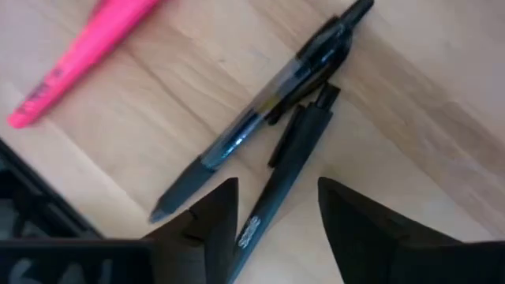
the pink pen @ (87, 39) approach depth from the jaw tips (centimeters)	2.7
depth of the slim black pen @ (278, 185) (centimeters)	10.5
left/right shift for the pink pen @ (87, 39) (centimeters)	8.5 left
wrist-cam TCP alignment to the slim black pen @ (278, 185) (centimeters)	0.0 left / 0.2 up
